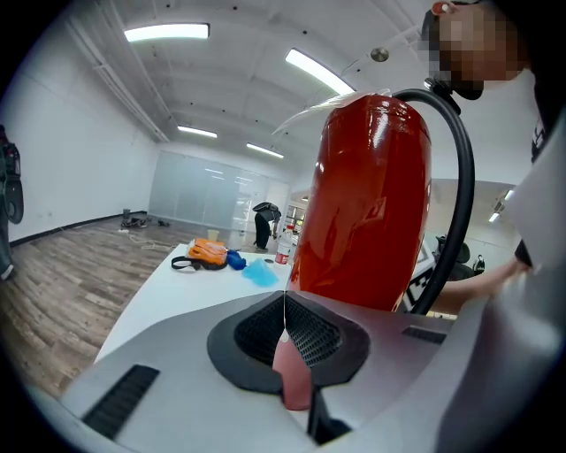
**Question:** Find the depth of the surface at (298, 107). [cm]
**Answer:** 264.6

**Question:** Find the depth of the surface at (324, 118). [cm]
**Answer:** 281.6

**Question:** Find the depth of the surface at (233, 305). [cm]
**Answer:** 7.8

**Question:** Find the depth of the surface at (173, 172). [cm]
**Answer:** 358.0

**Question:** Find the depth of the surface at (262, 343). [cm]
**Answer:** 7.3

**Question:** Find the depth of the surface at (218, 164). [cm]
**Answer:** 419.0

